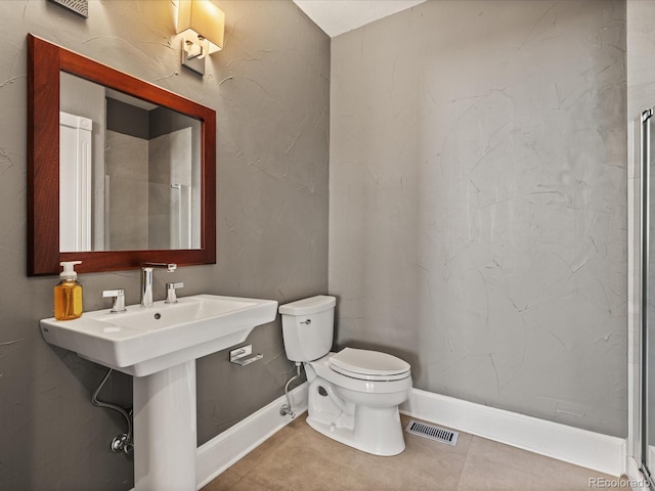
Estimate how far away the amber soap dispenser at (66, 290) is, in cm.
108.2
